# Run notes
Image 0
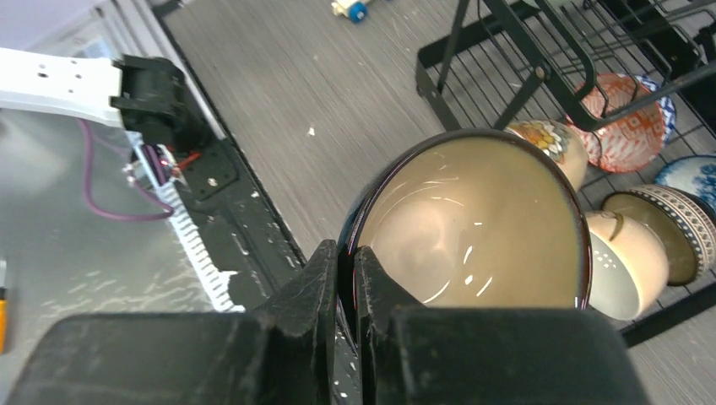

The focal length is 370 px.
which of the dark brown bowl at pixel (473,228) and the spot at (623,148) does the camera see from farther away spot at (623,148)
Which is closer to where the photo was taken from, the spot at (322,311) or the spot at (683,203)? spot at (322,311)
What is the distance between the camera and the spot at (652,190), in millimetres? 366
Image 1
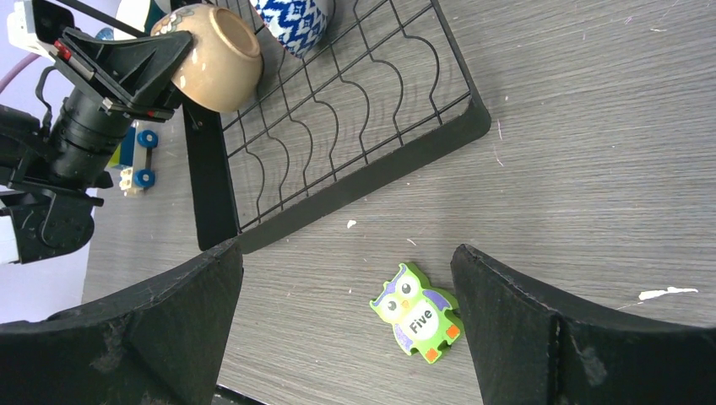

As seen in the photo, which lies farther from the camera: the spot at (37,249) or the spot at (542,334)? spot at (37,249)
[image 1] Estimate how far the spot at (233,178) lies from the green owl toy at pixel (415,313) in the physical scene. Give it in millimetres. 259
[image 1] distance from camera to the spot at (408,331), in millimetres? 284
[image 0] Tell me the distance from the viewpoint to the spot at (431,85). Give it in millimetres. 455
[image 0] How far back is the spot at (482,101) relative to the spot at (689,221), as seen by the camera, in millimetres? 173
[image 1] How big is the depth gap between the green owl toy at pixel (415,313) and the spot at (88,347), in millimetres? 220
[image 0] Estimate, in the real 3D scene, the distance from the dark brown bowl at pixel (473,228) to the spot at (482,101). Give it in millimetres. 365
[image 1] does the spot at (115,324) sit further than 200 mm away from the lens no
